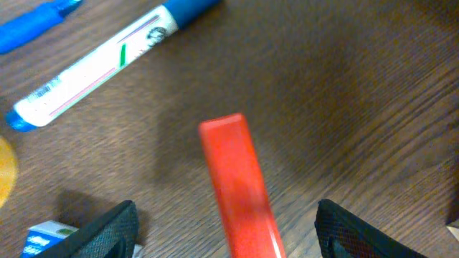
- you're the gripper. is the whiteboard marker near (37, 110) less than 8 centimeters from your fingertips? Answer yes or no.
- No
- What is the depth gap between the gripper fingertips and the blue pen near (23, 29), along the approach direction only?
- 0.07 meters
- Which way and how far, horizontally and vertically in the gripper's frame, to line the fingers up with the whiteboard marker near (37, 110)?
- 0.10 meters left and 0.03 meters up
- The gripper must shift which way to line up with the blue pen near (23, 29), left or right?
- Left
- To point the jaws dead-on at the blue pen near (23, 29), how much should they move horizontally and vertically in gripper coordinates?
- 0.11 meters left and 0.07 meters up
